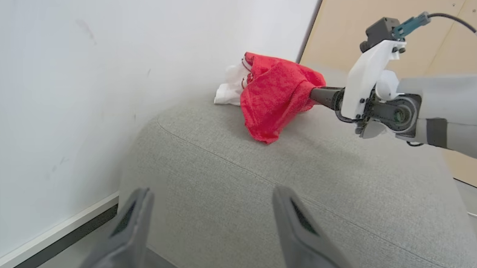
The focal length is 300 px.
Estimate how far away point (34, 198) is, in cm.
50.9
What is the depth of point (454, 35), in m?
1.240
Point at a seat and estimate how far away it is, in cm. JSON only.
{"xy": [361, 215], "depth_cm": 38.1}
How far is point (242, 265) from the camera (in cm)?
44.3
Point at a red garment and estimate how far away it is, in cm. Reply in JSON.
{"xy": [271, 94], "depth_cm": 44.2}
